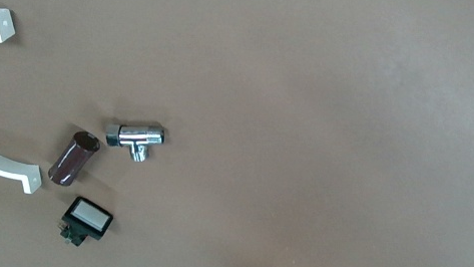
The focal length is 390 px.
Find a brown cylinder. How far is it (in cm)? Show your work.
Location: (84, 145)
Edges: (54, 182), (92, 134)
Apparent size = sqrt((92 - 54)^2 + (182 - 134)^2) = 61 px
Real size ≈ 6.6 cm
Distance from the camera = focal length * real size / apparent size = 390 * 6.6 / 61 = 42.2 cm
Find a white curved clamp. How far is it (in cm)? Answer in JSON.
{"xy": [0, 29], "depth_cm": 35.7}
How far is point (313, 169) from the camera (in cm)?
46.0
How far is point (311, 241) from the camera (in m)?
0.513
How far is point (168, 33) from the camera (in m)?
0.382
